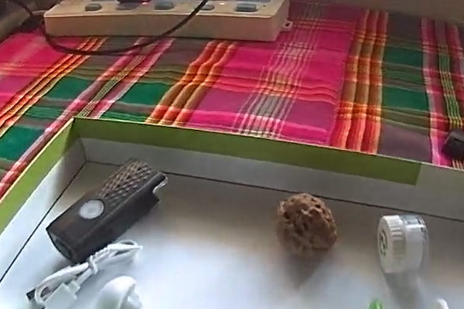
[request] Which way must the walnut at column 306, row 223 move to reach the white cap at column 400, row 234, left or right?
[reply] right
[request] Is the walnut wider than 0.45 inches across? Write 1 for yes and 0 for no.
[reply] 1
